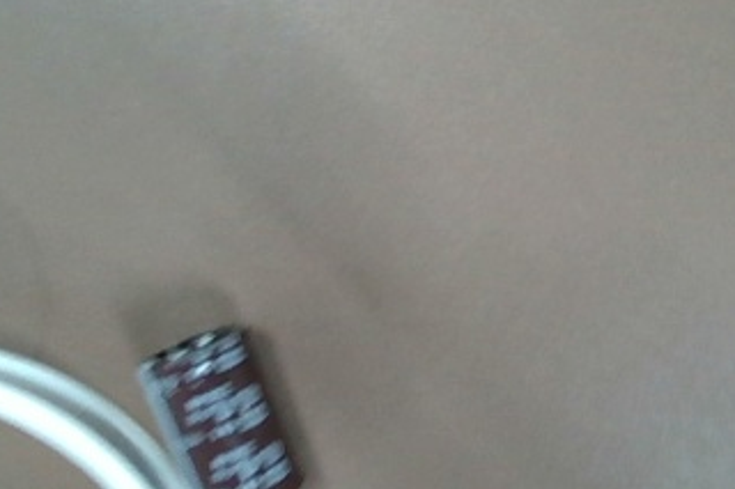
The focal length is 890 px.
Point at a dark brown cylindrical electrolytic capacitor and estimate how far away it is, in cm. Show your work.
Location: (207, 389)
Opposite edges: (170, 450), (271, 406)
Size in the image = sqrt((271 - 170)^2 + (450 - 406)^2) = 110 px
Real size: about 2.8 cm
Distance from the camera = focal length * real size / size in the image = 890 * 2.8 / 110 = 22.7 cm
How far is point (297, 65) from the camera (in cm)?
23.3
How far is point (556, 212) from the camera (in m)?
0.24
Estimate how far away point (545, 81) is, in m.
0.24
